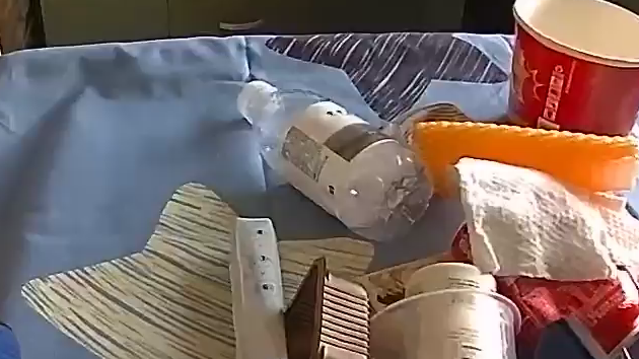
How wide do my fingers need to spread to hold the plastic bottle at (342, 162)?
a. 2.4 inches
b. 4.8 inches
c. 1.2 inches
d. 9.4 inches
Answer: a
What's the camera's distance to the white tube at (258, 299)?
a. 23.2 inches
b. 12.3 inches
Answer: b
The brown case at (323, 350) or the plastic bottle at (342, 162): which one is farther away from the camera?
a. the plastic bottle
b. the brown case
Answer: a
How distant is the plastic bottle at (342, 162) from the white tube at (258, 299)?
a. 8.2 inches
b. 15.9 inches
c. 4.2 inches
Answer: c
